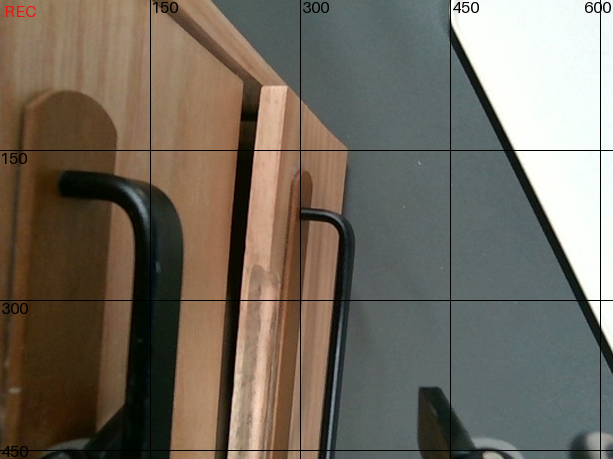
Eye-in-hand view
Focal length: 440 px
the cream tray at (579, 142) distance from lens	32 cm.
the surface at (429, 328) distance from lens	35 cm.
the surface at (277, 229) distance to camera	23 cm.
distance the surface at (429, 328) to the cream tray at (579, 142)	18 cm.
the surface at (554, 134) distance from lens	33 cm.
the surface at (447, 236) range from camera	35 cm.
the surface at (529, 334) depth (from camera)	33 cm.
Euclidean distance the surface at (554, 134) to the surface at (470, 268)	12 cm.
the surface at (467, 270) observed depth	35 cm.
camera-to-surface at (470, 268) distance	35 cm.
